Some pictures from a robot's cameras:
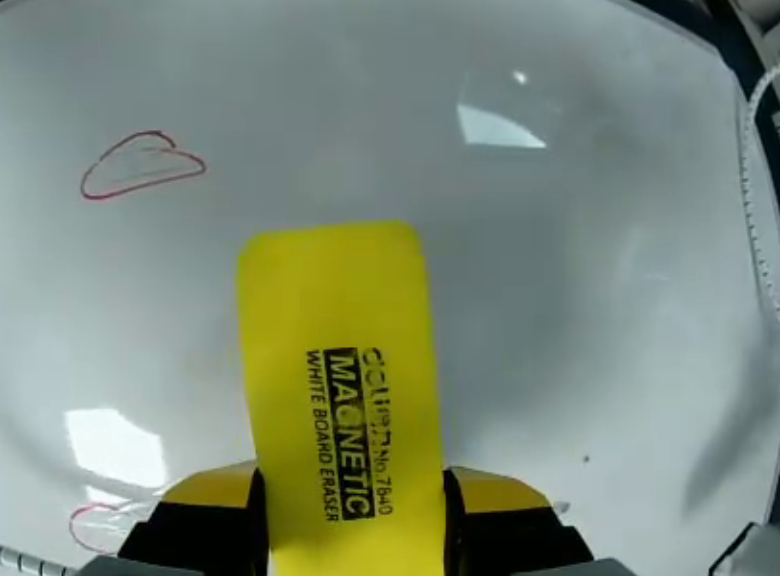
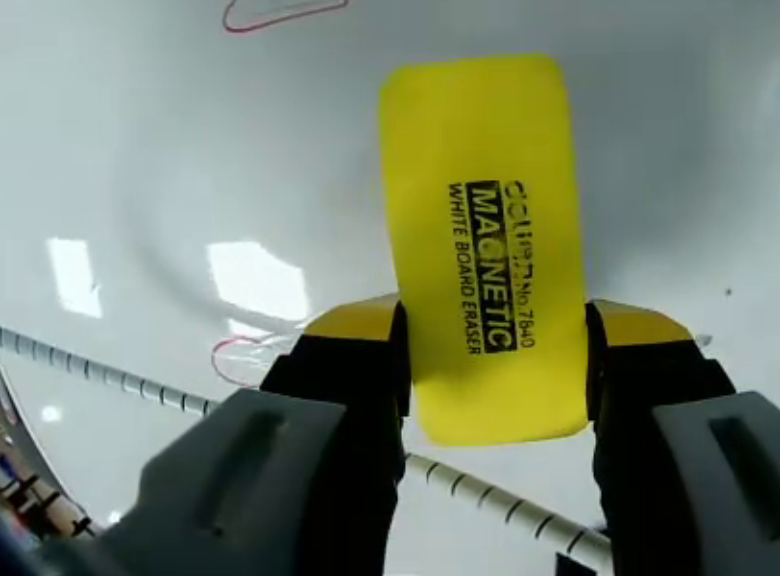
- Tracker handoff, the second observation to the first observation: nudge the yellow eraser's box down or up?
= down
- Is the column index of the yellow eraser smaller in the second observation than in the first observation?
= no
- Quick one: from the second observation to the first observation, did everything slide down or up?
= down
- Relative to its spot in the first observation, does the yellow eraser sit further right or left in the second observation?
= right
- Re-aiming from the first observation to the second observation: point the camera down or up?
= down
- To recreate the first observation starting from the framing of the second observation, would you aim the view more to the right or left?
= right
